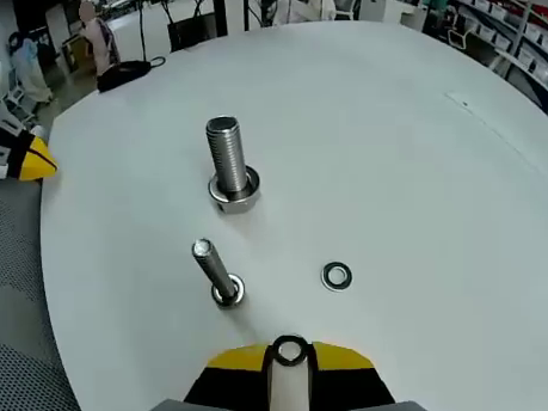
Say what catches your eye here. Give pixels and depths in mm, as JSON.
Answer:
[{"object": "white bench", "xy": [456, 163], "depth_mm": 220}, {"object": "small steel washer", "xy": [290, 350], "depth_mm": 125}, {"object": "slim threaded stud", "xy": [214, 273], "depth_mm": 111}, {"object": "thicker bolt", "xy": [227, 163], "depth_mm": 153}]

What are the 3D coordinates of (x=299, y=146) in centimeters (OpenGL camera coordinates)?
(2.3, 5.4, -22.7)

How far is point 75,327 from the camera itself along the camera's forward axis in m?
0.128

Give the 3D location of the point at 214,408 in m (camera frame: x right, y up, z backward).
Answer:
(-0.019, -0.061, -0.057)

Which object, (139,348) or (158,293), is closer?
(139,348)

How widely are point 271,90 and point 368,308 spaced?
269 mm

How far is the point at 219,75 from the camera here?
0.336m

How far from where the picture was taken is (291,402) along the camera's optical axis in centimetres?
10.7

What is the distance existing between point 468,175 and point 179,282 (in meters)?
0.288

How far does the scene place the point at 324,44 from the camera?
1.421 ft

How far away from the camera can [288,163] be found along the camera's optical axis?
21.3 centimetres

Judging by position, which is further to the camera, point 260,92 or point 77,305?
point 260,92

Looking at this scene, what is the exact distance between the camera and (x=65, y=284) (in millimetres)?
148

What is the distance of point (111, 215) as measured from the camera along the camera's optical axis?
188mm

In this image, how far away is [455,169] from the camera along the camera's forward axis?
21.4cm

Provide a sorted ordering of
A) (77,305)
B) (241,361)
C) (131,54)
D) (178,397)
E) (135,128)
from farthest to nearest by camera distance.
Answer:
(131,54) → (135,128) → (77,305) → (178,397) → (241,361)

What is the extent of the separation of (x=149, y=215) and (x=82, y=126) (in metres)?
0.266

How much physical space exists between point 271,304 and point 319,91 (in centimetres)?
26.1
